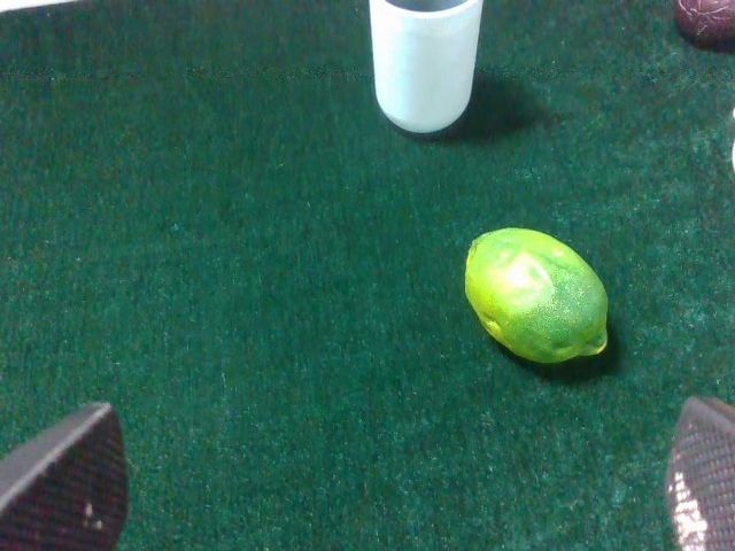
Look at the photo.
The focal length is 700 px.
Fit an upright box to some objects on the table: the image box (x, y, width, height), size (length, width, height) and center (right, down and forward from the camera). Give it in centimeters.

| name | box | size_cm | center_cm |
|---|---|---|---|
| green lime | [465, 227, 143, 136] | [8.0, 5.3, 6.1] | [8.8, 1.7, 38.1] |

